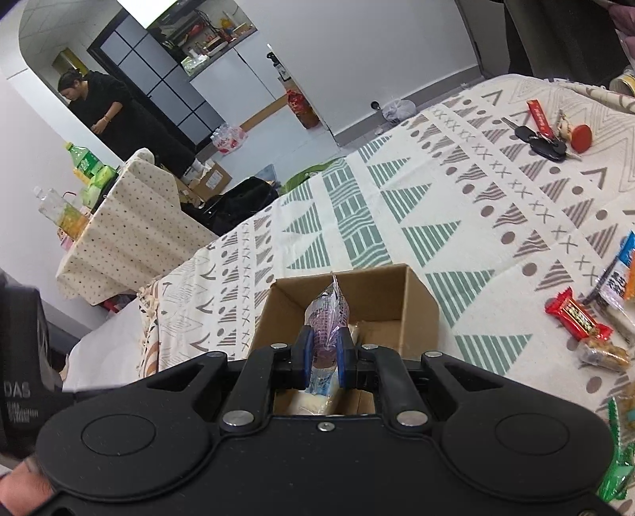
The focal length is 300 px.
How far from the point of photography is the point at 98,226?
2.204 feet

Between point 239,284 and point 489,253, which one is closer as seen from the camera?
point 489,253

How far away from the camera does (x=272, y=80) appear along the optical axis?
2.172 metres

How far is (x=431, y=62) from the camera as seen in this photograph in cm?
119.6

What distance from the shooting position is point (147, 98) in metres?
2.387

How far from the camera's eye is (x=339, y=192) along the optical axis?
50.4cm

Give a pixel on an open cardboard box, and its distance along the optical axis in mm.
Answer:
[420,305], 232 mm

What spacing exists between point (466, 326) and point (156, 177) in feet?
3.215

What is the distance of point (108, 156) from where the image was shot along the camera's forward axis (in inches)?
53.98

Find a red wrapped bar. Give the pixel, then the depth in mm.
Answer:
(577, 315), 192 mm

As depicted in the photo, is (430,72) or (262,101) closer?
(430,72)

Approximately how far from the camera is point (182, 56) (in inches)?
84.49

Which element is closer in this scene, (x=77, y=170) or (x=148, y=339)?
(x=148, y=339)

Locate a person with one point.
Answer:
(103, 114)

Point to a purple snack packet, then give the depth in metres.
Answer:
(328, 317), 0.132 metres

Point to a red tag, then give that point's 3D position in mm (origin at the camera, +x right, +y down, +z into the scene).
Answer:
(543, 132), at (314, -185, 311)

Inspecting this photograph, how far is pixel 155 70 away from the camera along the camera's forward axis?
2.203m

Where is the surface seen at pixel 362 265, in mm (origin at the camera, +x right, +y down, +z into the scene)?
(48, 6, 392)

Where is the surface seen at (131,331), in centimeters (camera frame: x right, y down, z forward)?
(-52.6, 19.2, 66.5)

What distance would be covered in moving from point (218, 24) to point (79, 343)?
2795mm

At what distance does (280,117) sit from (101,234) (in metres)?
1.930

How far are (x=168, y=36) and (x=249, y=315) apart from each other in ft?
9.973
